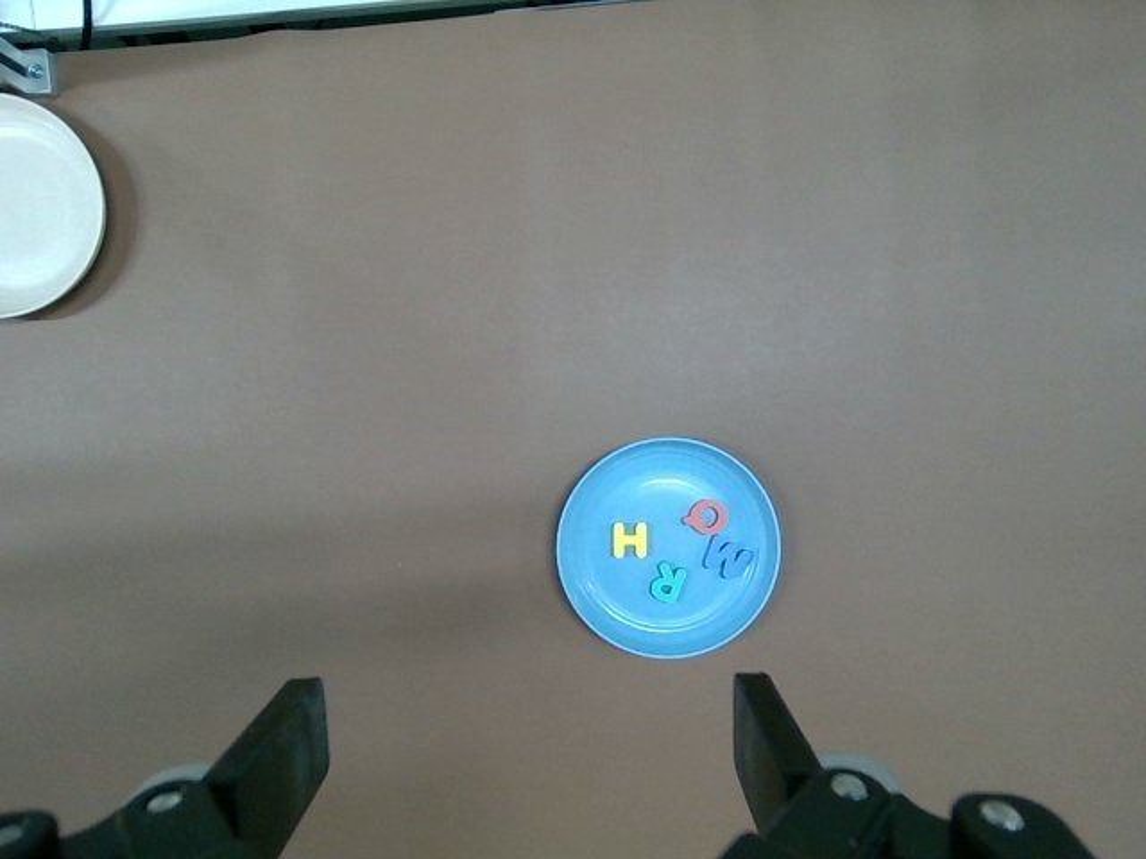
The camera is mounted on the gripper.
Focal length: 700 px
**Question:** From this photo, how wide is the blue plate? Use inches. Answer in a sentence.
**Answer:** Side to side, the width of the blue plate is about 7.8 in.

